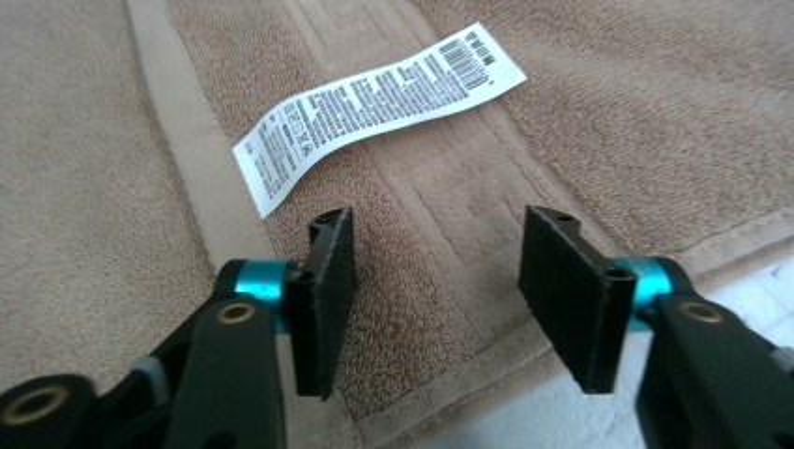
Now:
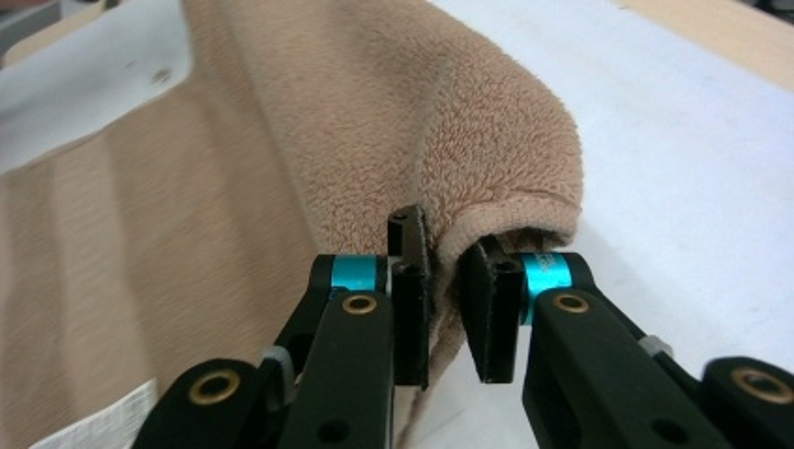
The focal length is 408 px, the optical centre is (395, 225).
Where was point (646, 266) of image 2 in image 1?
out of view
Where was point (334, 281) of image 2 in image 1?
on the gripper
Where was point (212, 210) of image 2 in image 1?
out of view
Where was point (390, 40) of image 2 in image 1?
out of view
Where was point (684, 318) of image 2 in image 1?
out of view
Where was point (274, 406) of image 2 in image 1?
on the gripper
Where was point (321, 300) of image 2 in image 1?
on the gripper
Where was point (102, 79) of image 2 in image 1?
out of view
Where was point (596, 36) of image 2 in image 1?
out of view
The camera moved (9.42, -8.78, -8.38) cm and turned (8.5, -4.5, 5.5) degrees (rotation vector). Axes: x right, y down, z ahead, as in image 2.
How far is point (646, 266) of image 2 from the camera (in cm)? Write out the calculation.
Same point in image 1: out of view, so can't triangulate
Estimated depth ≈ 20.7 cm
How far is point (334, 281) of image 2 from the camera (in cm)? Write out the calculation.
Same point in image 1: it moves with the camera, so can't triangulate
Estimated depth ≈ 8.4 cm
